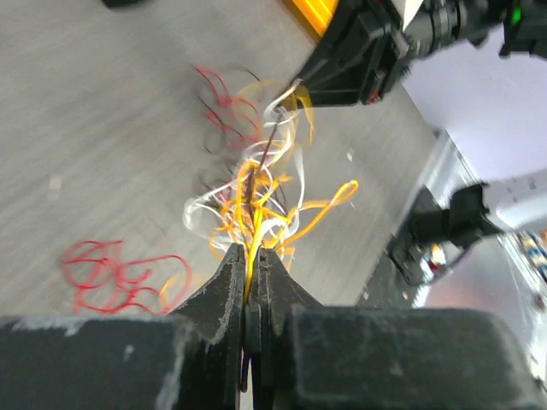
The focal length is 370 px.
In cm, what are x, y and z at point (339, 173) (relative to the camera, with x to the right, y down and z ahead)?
(10.7, -5.0, 60.4)

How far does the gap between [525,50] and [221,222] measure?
1.104 feet

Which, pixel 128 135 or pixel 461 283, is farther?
pixel 461 283

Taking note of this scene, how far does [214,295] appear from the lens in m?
0.090

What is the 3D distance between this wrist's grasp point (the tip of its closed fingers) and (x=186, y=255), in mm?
275

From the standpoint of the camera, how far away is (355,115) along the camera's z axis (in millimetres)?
670

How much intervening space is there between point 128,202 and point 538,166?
0.859 meters

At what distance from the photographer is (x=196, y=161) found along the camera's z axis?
0.443m

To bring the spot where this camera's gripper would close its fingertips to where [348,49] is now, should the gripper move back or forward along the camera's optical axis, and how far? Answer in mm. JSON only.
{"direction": "forward", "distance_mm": 153}

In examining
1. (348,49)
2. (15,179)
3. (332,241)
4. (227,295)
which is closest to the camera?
(227,295)

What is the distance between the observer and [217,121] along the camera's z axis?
0.477 m

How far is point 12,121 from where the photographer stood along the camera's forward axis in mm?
331

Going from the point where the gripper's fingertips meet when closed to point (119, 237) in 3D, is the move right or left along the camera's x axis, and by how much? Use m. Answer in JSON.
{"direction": "left", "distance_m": 0.147}

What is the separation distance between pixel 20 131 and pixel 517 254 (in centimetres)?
107.3

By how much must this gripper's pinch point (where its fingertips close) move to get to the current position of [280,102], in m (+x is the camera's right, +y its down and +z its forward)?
(0.016, -0.118, 0.212)

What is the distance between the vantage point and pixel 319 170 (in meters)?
0.575

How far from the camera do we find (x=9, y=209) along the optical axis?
31.4cm

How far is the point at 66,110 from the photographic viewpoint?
36.3cm

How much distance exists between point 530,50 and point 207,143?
0.334 m

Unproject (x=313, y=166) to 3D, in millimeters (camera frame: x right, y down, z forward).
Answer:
(60, -58, 568)

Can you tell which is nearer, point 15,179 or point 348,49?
point 348,49

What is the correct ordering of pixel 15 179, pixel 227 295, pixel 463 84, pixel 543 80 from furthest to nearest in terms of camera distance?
pixel 463 84 > pixel 543 80 > pixel 15 179 > pixel 227 295

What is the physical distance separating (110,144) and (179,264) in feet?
0.481

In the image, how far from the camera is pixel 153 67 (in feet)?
1.435

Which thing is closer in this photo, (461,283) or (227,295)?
(227,295)

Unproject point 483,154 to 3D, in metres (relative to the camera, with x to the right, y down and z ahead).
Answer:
(0.485, -0.118, 0.870)

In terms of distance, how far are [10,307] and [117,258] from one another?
96mm
